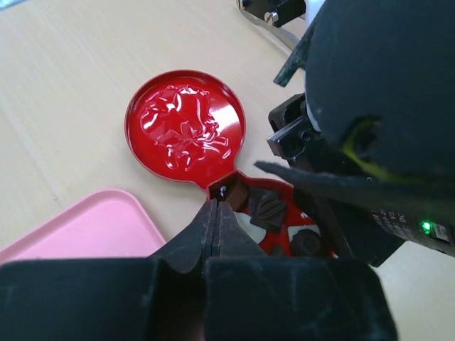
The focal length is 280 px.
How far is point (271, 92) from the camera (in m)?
0.322
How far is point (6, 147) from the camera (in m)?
0.287
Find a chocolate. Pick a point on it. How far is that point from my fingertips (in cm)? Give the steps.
Where the fingertips would meet: pixel (218, 204), depth ≈ 14.9 cm
Chocolate: pixel (237, 192), depth ≈ 24.0 cm
Ahead = object depth - fingertip depth = 24.0 - 14.9 = 9.1 cm
Right of the fingertips ≈ 1.3 cm
Down from the fingertips ≈ -0.1 cm
Distance = √(ahead² + right² + down²) = √(9.1² + 1.3² + (-0.1)²) = 9.2 cm
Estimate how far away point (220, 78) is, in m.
0.330
